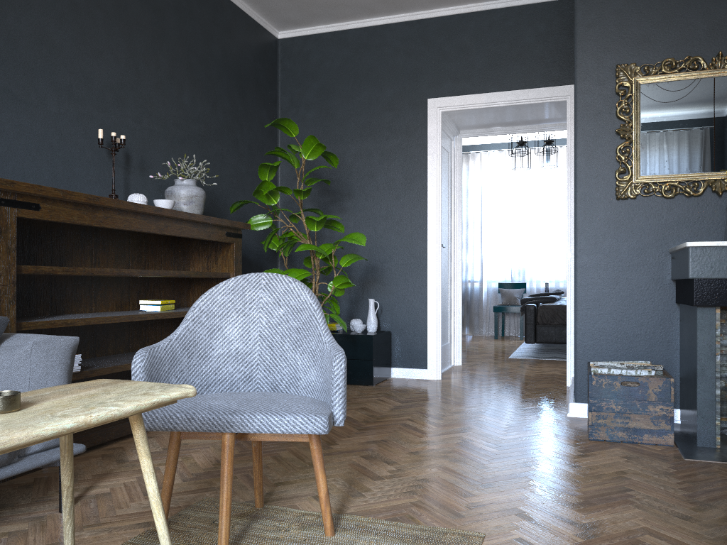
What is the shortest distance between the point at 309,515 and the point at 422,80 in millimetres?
3972

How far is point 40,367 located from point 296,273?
221 cm

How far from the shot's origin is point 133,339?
3.71m

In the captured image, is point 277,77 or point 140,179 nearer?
point 140,179

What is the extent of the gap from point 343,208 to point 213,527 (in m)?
3.69

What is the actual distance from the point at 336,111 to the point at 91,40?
2326 mm

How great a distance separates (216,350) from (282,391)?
0.26 m

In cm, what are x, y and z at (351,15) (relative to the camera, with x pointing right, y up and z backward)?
(-10, 221, -521)

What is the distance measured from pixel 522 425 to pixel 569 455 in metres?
0.61

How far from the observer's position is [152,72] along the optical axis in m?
3.95

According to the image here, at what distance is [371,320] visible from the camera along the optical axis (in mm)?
4991

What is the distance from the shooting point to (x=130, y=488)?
237 cm

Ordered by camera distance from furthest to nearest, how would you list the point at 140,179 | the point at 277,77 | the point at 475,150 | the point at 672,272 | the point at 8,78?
the point at 475,150 > the point at 277,77 > the point at 140,179 > the point at 672,272 > the point at 8,78

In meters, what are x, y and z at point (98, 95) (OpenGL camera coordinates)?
(-1.47, 1.04, -3.50)

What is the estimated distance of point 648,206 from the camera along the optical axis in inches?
140

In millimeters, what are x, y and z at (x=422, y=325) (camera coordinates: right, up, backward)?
(485, -350, -5149)

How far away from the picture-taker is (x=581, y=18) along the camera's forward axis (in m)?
3.68

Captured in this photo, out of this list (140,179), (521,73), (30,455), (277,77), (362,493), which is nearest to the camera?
(30,455)

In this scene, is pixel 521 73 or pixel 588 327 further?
pixel 521 73

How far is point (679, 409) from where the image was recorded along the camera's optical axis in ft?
11.5

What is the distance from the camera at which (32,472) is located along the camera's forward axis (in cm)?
256

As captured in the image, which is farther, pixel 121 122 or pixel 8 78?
pixel 121 122

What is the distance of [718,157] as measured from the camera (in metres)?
3.43
